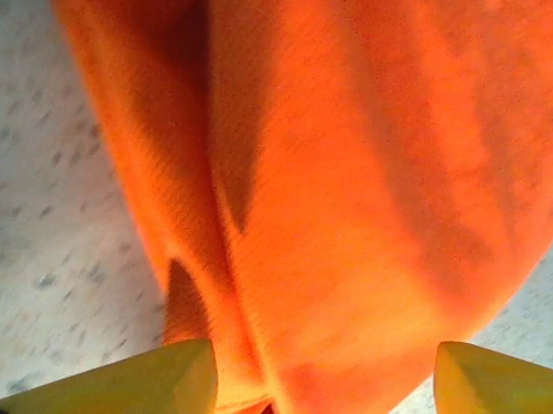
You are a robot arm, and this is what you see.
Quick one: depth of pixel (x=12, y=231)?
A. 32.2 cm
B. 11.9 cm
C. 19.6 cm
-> B
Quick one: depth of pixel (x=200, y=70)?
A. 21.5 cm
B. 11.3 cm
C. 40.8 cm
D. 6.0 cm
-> B
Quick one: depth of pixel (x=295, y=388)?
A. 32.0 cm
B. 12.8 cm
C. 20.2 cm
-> B
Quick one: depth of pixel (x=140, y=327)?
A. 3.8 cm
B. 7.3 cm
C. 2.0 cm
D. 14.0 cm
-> D
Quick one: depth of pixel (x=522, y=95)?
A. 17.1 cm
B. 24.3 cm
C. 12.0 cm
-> A
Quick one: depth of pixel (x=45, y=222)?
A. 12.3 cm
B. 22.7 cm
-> A
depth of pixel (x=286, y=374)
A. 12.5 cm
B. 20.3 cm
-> A
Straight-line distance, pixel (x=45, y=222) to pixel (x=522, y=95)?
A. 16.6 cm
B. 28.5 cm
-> A
